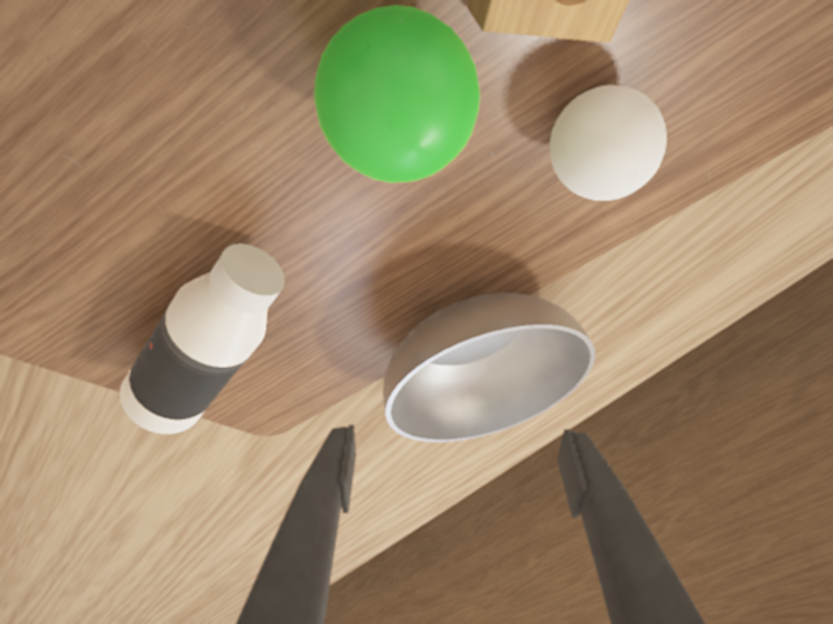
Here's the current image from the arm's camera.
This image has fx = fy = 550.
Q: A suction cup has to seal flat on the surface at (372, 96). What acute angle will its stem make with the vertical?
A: about 43 deg
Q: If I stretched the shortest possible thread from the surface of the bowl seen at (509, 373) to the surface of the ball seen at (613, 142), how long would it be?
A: about 0.072 metres
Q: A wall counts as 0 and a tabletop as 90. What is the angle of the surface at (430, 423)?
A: about 10 deg
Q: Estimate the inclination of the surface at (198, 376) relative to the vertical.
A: about 82 deg
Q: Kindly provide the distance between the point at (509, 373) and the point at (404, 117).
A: about 0.264 metres
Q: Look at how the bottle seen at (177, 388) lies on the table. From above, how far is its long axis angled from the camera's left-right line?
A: about 52 deg
